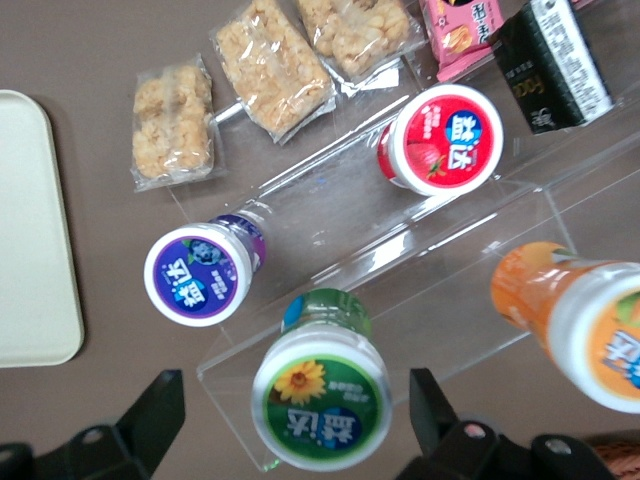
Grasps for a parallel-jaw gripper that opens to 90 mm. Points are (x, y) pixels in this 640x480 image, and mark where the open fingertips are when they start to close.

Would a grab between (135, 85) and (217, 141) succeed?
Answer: No

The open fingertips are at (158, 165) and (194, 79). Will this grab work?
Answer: No

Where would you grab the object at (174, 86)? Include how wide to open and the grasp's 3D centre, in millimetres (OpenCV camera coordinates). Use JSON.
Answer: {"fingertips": [[129, 136], [226, 127]], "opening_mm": 86, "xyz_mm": [-127, -94, 333]}

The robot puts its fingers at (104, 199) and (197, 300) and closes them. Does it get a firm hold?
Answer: No

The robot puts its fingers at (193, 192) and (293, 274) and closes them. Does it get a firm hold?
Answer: No

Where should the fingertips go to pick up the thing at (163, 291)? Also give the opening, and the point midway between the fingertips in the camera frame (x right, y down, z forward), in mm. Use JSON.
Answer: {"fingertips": [[174, 212], [249, 317]], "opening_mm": 77, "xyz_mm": [-67, 15, 232]}

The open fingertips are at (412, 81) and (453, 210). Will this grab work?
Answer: Yes

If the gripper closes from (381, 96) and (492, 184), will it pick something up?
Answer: Yes

